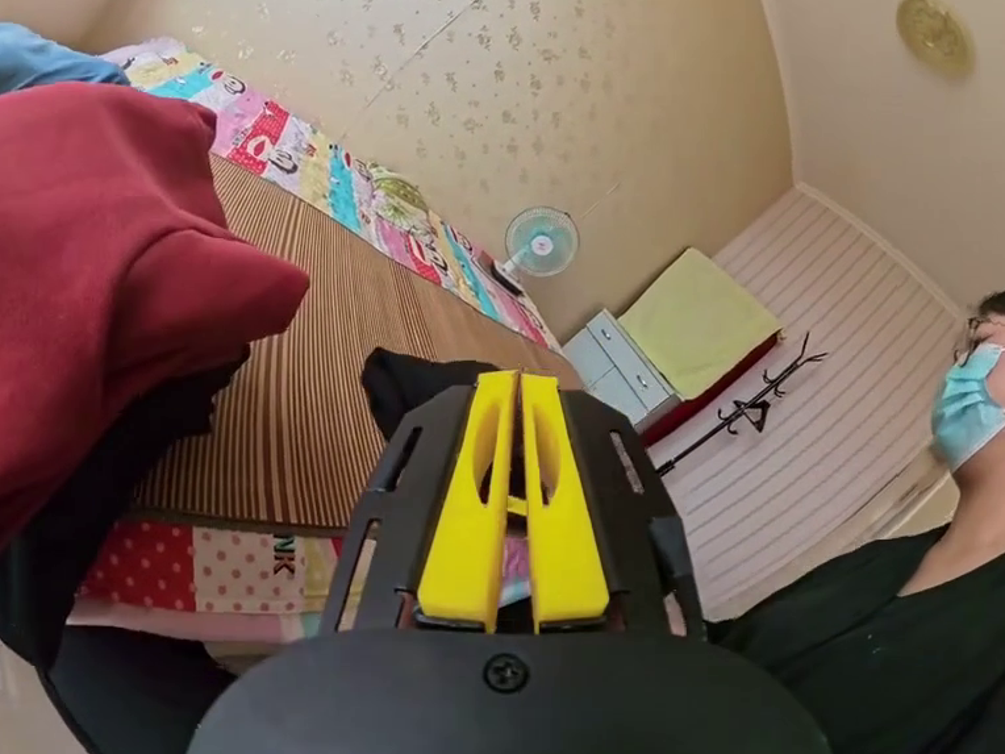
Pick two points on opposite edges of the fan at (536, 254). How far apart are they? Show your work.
Real size ~ 39.3 cm
Edges: (517, 216), (547, 275)
Size in the image = sqrt((547 - 517)**2 + (275 - 216)**2) = 66 px
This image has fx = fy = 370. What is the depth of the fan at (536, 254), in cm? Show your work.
Distance from the camera = focal length * real size / size in the image = 370 * 39.3 / 66 = 220.3 cm
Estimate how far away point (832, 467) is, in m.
2.319
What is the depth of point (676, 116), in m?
2.076
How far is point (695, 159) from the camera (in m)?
2.416
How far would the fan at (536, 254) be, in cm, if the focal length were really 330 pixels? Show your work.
Distance from the camera = focal length * real size / size in the image = 330 * 39.3 / 66 = 196.5 cm
